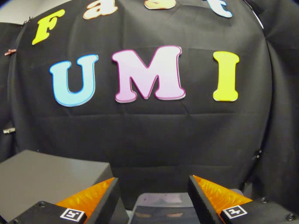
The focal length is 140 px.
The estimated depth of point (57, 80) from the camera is 28.9 inches.
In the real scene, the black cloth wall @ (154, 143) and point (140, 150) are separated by 3.6 inches, point to point.
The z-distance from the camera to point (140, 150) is 28.7 inches.
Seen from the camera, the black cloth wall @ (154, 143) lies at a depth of 28.1 inches.
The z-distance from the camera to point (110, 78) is 27.6 inches.
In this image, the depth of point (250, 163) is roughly 26.9 inches.
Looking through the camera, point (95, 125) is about 29.1 inches away.
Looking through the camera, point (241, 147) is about 26.5 inches away.
